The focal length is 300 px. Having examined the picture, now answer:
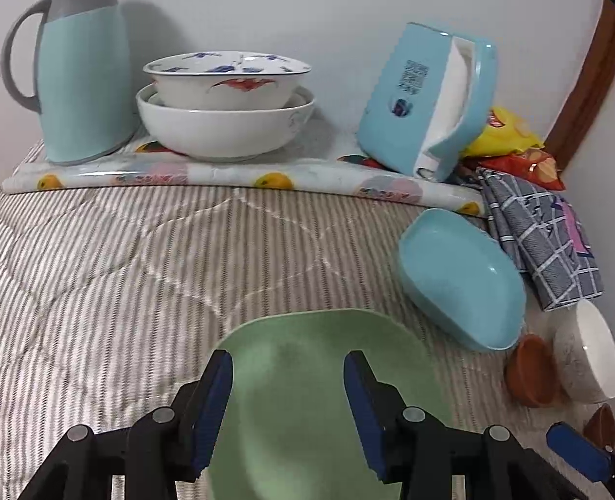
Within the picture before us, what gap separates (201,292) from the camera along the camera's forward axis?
206 mm

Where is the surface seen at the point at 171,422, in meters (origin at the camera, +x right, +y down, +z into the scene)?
(-0.037, 0.046, 0.065)

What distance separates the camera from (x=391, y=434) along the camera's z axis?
6.8cm

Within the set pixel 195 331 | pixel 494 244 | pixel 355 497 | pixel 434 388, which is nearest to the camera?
pixel 355 497

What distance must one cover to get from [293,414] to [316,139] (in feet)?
1.109

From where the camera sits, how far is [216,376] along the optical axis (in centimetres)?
9.2

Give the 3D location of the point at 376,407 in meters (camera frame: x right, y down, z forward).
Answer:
(0.021, 0.046, 0.078)

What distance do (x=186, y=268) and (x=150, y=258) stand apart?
0.032 m

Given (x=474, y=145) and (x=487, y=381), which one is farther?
(x=474, y=145)

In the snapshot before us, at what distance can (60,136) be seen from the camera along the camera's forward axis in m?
0.234

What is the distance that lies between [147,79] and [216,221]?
0.900 ft

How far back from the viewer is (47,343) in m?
0.147

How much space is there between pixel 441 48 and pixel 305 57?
194 millimetres

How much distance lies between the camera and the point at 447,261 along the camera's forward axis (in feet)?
0.917

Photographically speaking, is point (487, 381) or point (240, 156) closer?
point (487, 381)

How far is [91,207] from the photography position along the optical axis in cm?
23.4

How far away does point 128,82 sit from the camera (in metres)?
0.264

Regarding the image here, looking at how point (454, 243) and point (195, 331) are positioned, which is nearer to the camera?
point (195, 331)

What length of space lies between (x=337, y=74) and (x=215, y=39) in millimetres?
183

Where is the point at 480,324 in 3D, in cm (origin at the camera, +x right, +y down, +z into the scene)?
(16.3, 6.4, 24.0)

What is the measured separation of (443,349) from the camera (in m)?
0.218

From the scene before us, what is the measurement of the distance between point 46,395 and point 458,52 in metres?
0.469

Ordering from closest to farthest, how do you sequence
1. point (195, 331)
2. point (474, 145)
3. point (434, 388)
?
1. point (434, 388)
2. point (195, 331)
3. point (474, 145)
